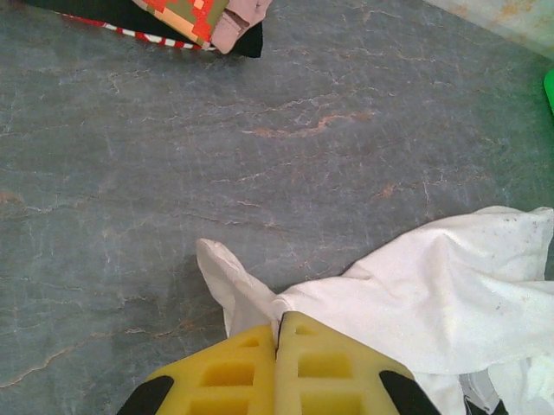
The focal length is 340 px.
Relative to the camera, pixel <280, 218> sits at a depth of 35.2 cm.
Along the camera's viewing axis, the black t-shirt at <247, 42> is 35.0 cm out.
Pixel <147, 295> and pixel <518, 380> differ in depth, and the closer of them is pixel <147, 295>.
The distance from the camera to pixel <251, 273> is 32.5 cm.
